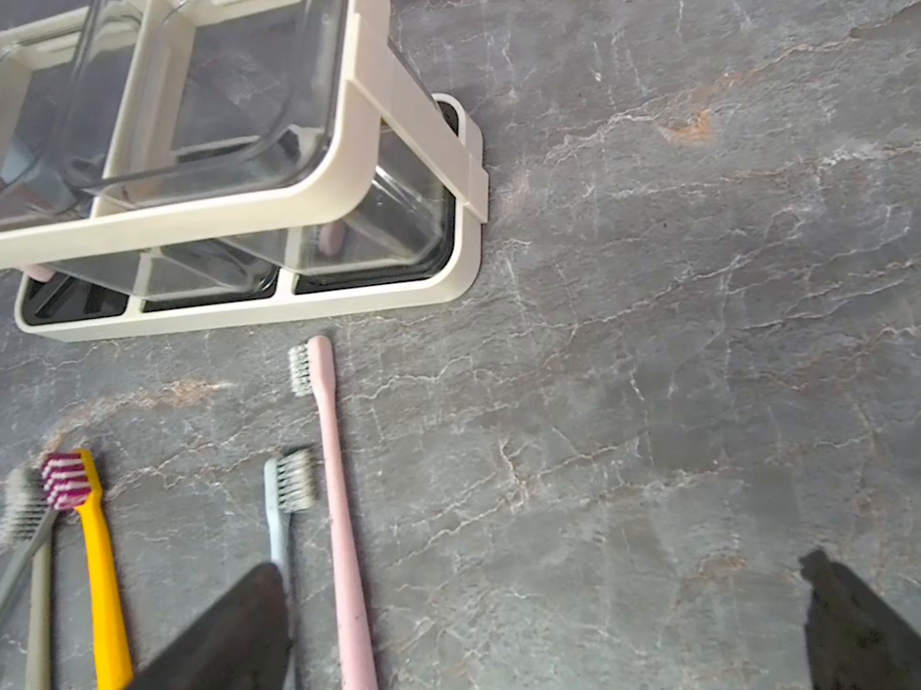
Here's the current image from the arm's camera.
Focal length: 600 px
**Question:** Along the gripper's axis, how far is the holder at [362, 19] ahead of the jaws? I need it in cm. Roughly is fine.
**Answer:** around 12cm

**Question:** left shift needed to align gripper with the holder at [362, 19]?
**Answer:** yes

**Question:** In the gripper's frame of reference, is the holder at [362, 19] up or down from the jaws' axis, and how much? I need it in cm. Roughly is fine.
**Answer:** 7cm up

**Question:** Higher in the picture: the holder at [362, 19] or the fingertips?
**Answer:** the holder at [362, 19]

